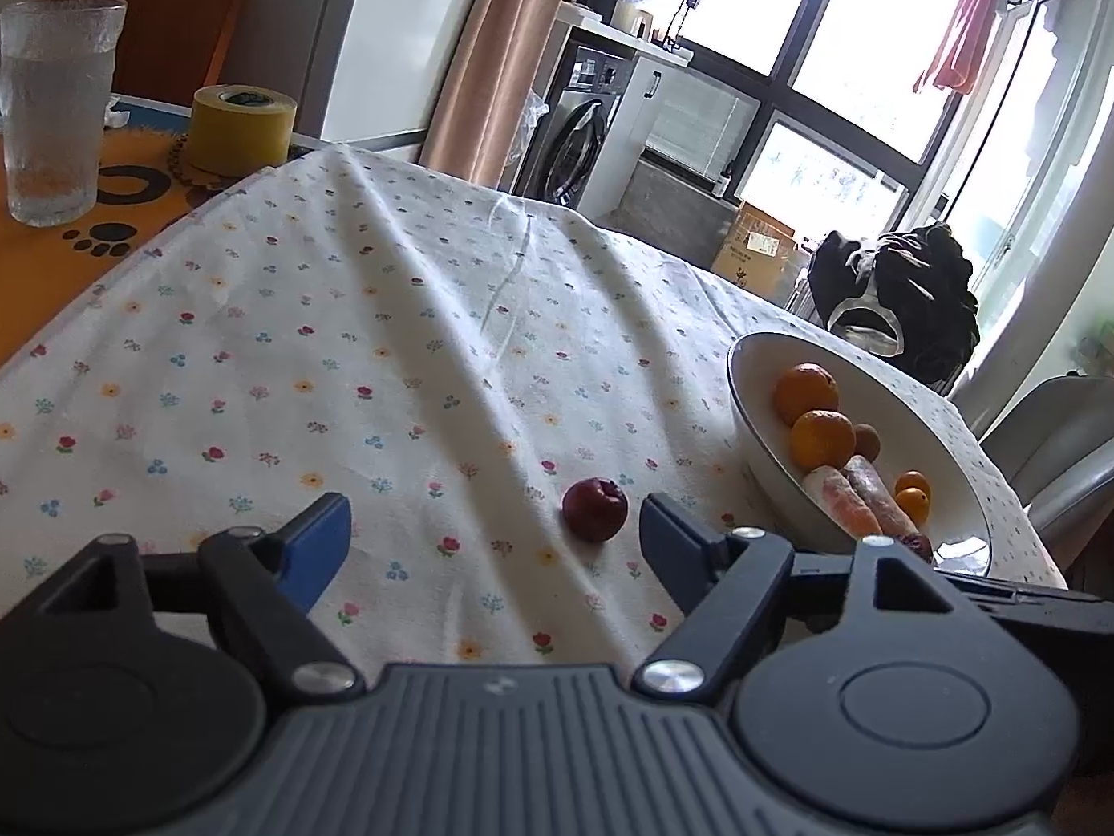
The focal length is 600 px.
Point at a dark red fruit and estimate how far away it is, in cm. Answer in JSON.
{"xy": [593, 509], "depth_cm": 21.3}
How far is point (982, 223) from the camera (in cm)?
144.0
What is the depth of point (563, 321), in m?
0.35
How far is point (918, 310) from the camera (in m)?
1.00
